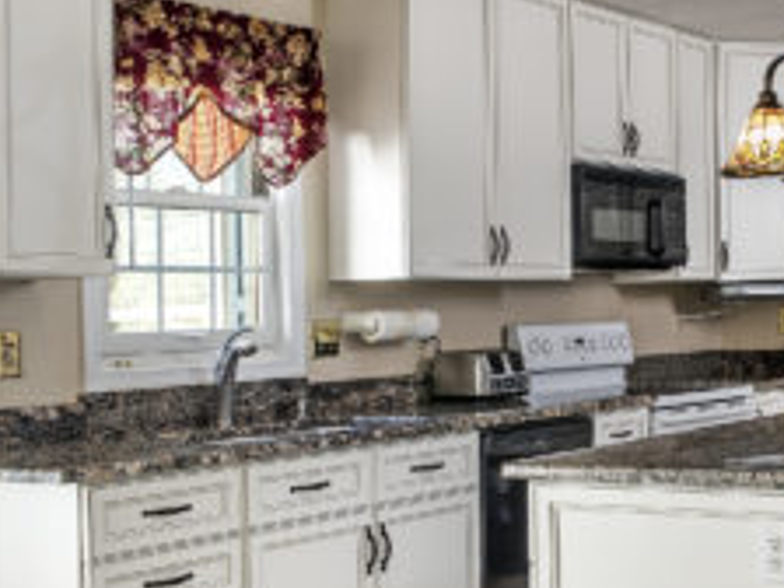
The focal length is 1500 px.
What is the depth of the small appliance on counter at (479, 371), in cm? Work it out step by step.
Endpoints: (429, 376), (526, 373)
Physical size ≈ 32.6 cm
Size in pixels = √((526 - 429)² + (376 - 373)²) = 97 px
Depth = focal length × physical size / size in pixels = 1500 × 32.6 / 97 = 504.1 cm
